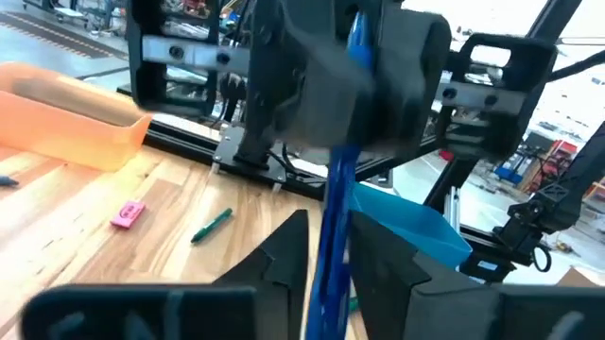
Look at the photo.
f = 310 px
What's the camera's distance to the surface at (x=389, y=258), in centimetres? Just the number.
6.9

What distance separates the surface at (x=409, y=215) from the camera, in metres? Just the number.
0.547

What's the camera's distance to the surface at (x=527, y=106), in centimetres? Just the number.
12.9

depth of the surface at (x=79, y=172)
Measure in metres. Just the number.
0.372

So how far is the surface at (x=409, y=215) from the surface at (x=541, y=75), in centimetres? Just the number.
43.7

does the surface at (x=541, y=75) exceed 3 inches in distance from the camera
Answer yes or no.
Yes

